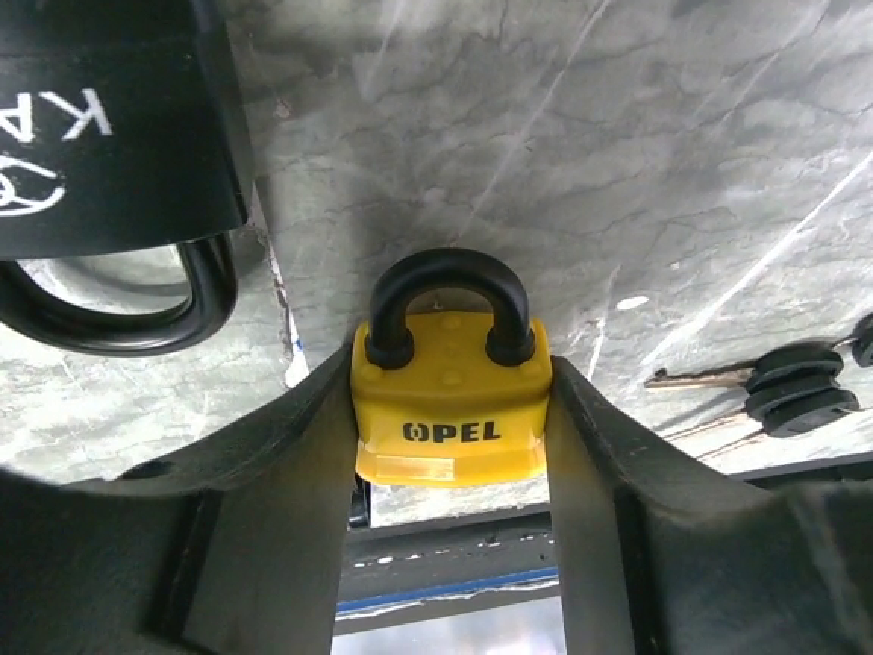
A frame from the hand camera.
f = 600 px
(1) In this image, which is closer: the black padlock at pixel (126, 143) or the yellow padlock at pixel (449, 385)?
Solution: black padlock
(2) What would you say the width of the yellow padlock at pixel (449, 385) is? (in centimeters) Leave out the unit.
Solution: 4.3
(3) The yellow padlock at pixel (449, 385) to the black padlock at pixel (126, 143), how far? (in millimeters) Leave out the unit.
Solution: 75
